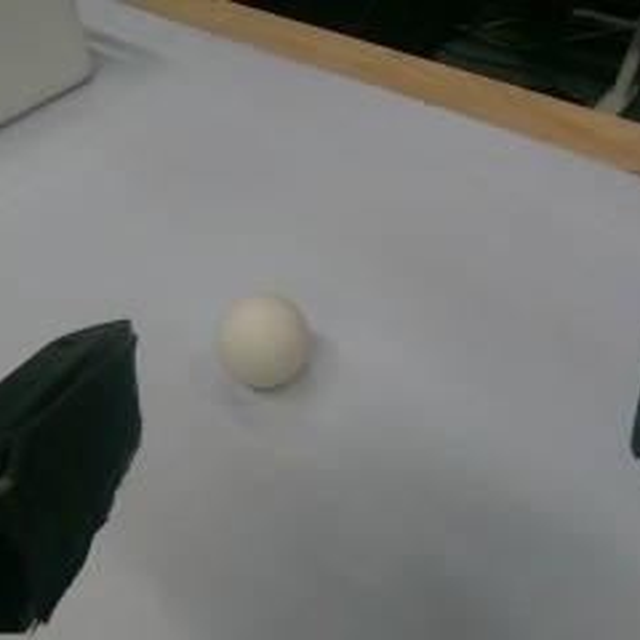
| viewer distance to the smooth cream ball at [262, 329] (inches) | 9 |
